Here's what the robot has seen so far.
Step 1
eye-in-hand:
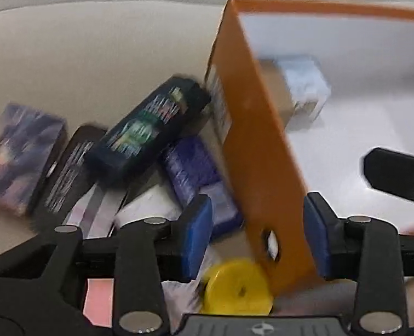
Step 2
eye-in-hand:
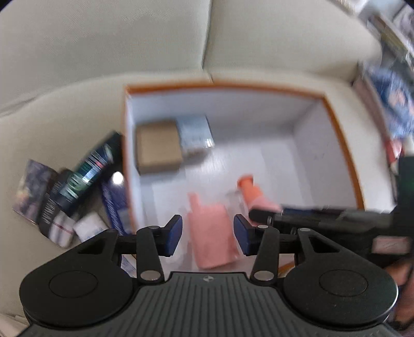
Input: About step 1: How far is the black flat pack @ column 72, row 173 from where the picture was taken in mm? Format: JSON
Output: {"answer_mm": 292}
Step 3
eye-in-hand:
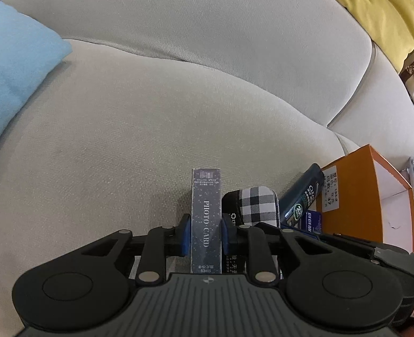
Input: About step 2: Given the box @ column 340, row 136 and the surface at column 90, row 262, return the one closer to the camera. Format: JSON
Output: {"answer": "surface at column 90, row 262"}
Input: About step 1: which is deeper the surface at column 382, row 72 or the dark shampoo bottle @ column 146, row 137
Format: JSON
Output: {"answer": "surface at column 382, row 72"}
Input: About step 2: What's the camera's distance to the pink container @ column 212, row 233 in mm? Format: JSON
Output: {"answer_mm": 230}
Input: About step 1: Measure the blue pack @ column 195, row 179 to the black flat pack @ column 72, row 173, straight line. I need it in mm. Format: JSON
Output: {"answer_mm": 93}
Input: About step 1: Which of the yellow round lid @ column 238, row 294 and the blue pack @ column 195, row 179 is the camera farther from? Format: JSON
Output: {"answer": "blue pack"}
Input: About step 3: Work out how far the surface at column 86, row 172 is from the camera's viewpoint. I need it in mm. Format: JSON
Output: {"answer_mm": 178}
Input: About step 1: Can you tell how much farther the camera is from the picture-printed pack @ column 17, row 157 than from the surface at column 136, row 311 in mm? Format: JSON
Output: {"answer_mm": 211}
